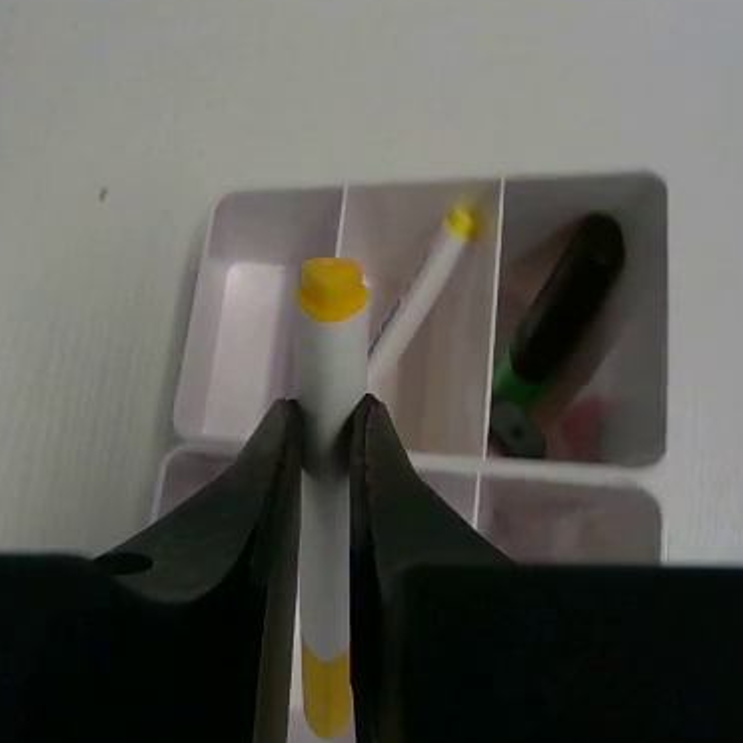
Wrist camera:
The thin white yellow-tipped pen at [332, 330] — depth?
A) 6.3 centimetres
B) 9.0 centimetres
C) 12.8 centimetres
C)
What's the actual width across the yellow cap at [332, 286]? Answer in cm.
1.1 centimetres
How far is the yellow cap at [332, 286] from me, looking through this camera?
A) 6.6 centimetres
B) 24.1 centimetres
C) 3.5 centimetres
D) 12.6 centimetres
D)
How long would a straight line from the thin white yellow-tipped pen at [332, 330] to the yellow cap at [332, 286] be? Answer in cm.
0.7 centimetres
